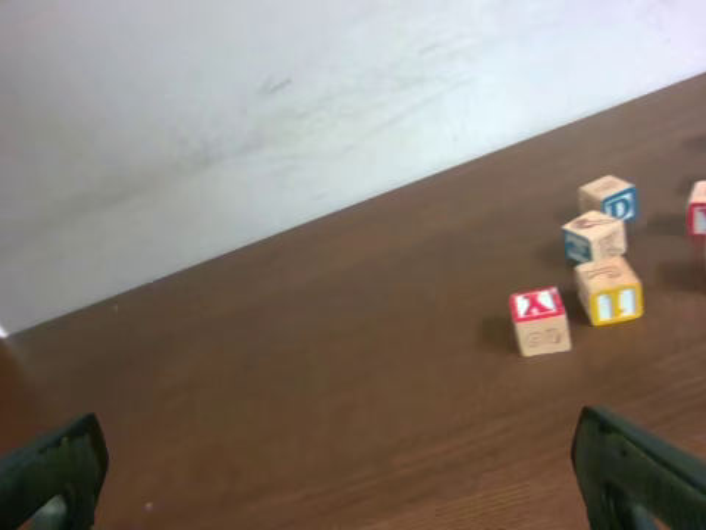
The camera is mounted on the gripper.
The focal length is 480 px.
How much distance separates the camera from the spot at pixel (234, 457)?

Approx. 0.335 metres

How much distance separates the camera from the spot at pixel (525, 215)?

Approx. 0.462 metres

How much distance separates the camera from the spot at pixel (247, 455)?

Approx. 0.332 metres

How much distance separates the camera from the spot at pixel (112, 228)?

Approx. 0.628 metres

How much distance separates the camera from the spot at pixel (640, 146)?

Approx. 0.492 metres

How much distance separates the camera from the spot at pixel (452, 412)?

Approx. 0.303 metres

